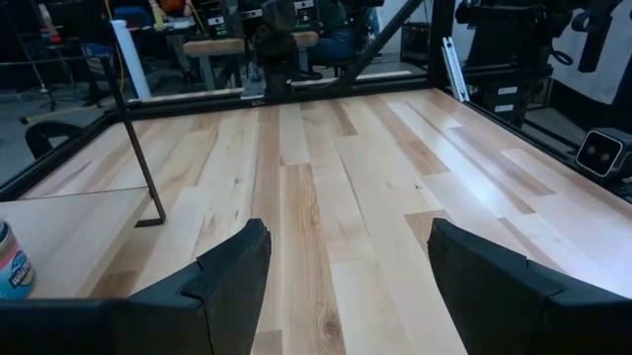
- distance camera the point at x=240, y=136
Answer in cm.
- around 44.2 cm
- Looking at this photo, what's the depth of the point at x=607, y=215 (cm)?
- around 26.6 cm
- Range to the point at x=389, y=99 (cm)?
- around 51.5 cm
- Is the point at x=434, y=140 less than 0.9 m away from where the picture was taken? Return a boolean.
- true
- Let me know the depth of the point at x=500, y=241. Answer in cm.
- around 25.2 cm
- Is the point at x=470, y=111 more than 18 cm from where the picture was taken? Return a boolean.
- true
